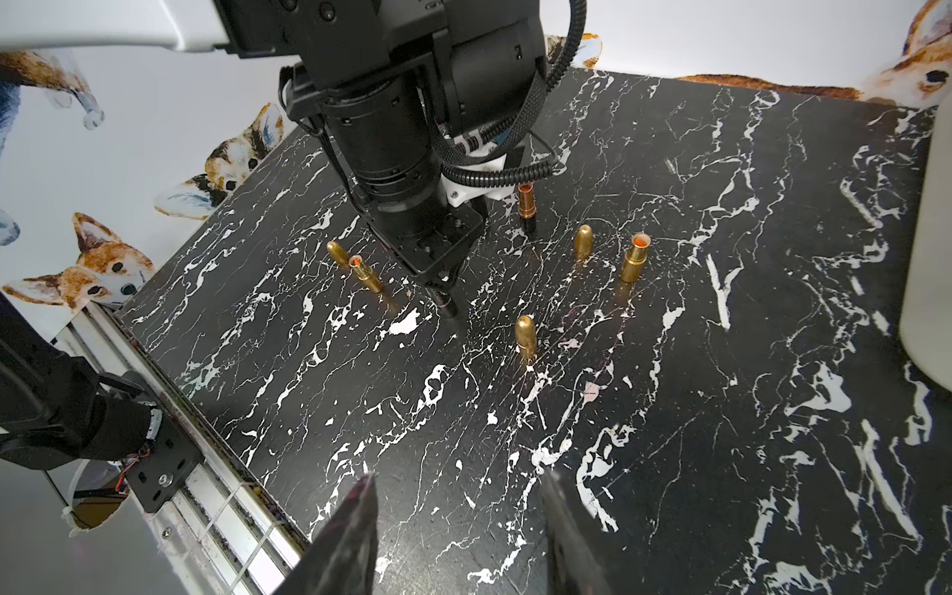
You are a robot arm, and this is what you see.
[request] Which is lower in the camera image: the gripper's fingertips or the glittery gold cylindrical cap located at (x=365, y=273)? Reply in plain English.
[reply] The gripper's fingertips are lower in the camera image.
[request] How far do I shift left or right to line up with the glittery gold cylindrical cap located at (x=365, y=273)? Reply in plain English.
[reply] Lining my fingers up with the glittery gold cylindrical cap located at (x=365, y=273) takes a sideways move of 12.0 cm left.
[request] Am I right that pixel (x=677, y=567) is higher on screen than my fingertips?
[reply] No.
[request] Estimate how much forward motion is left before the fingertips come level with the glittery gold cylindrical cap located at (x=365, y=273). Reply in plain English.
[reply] The fingertips would come level with the glittery gold cylindrical cap located at (x=365, y=273) after a forward move of 31.2 cm.
